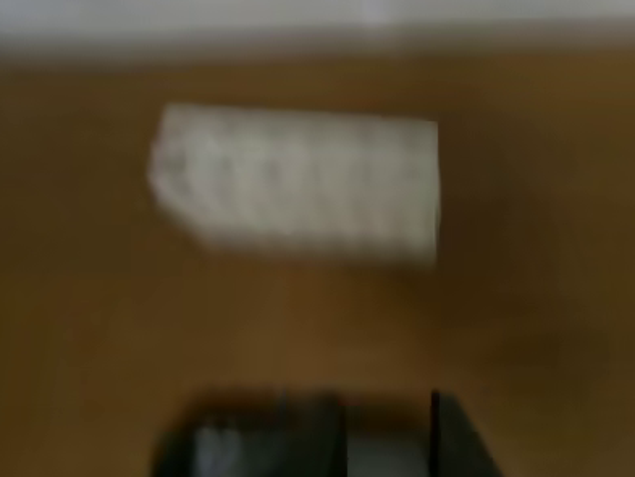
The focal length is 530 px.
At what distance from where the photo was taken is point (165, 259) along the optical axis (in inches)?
17.36

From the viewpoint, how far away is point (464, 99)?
443mm

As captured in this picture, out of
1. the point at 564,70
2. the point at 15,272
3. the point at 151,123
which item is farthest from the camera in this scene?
the point at 151,123

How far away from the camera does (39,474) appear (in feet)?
1.30

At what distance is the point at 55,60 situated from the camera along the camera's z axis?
0.54 m

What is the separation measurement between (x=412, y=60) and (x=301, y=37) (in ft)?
0.32

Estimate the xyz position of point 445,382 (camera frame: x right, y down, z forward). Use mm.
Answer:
(91, 102, 363)

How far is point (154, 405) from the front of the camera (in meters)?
0.40

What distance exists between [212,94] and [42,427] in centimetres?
30.0

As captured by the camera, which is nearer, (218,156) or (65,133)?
(218,156)

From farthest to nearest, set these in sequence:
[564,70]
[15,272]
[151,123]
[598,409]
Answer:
[151,123], [15,272], [564,70], [598,409]

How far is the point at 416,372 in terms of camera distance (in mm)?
370

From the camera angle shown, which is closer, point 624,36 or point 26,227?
point 624,36

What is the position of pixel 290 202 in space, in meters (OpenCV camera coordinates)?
(-0.016, -0.022, 0.342)

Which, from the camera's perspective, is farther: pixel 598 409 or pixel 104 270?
pixel 104 270

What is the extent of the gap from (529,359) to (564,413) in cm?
4.3

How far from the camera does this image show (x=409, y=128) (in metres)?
0.44

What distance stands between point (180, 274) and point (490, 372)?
250 millimetres

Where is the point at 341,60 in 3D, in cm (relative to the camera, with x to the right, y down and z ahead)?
(2.3, -15.8, 48.0)

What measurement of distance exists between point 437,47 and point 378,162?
18.6 centimetres

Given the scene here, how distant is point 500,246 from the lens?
39.1 cm

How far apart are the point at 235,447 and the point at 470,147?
29.1 centimetres

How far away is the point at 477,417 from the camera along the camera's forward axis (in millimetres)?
350
